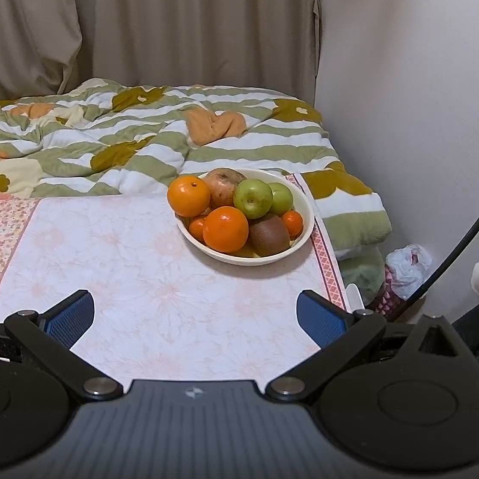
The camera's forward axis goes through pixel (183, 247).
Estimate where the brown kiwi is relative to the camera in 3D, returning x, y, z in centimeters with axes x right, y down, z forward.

(10.1, 2.3, 40.4)

